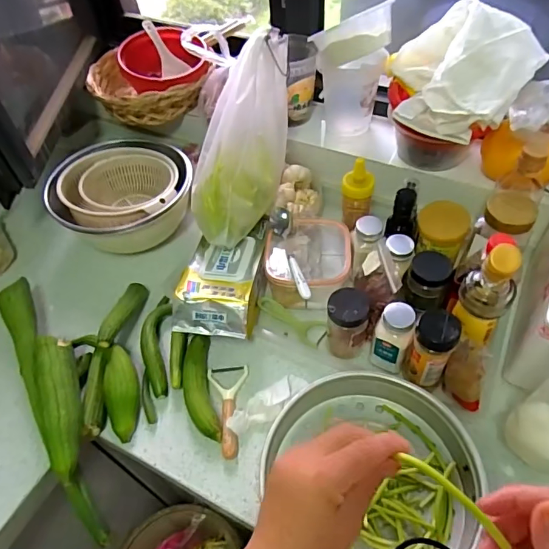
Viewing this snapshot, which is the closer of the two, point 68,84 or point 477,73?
point 477,73

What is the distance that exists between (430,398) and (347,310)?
156 mm

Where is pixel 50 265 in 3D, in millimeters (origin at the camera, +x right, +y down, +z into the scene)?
(-430, -17, 864)

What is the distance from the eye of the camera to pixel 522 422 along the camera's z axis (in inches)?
22.35

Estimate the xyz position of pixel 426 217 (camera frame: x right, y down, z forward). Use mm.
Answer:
(236, -89, 704)

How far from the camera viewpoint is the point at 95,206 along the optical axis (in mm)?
823

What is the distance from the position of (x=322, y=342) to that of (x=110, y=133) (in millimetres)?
771

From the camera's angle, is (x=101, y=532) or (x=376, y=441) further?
(x=101, y=532)

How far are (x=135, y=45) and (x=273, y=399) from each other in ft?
2.536

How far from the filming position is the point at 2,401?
2.239 feet

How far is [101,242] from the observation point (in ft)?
2.782

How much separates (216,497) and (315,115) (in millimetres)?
715

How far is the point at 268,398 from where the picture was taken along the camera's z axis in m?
0.638

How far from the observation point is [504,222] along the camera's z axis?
0.602m

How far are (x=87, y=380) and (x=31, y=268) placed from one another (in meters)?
0.310

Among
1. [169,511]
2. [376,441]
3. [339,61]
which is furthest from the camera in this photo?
[169,511]

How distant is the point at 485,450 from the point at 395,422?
12.4 centimetres

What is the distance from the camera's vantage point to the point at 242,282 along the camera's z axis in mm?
680

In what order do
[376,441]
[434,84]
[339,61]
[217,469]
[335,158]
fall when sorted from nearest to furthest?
[376,441] → [217,469] → [434,84] → [339,61] → [335,158]

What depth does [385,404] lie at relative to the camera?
63.8cm

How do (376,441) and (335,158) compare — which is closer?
(376,441)

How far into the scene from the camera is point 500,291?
55.1cm

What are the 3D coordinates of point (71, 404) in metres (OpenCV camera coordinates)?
(-0.276, 0.177, 0.615)
